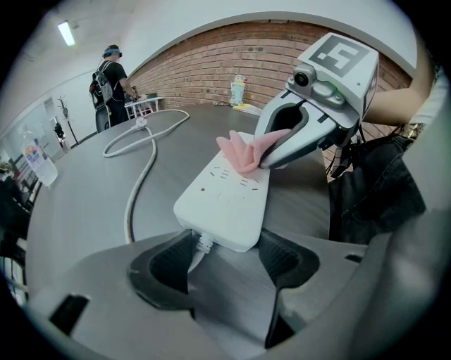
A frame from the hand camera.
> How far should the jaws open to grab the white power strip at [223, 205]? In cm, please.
8.1 cm.
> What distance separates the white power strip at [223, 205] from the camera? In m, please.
0.100 m.
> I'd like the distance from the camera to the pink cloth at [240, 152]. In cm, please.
14.2 cm.
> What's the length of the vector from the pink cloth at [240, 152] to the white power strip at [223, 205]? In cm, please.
7.9 cm.
